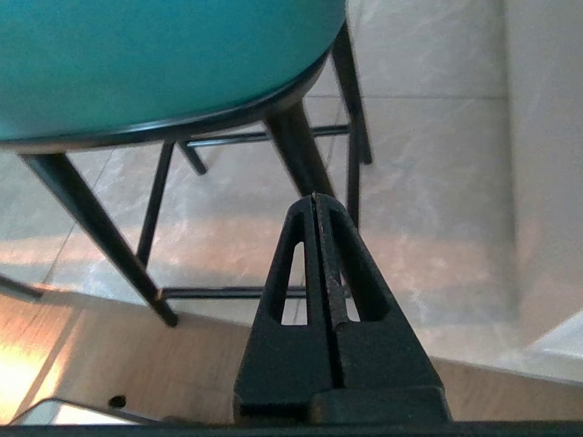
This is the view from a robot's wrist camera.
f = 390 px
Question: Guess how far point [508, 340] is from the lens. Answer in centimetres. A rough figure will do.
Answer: 64

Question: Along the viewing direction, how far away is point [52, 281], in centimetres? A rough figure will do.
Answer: 87

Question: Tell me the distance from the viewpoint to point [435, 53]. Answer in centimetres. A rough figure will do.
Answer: 98

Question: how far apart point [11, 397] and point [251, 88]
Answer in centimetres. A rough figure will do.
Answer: 86

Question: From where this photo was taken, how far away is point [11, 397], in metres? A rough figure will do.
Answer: 0.76

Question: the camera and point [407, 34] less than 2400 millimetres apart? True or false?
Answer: true

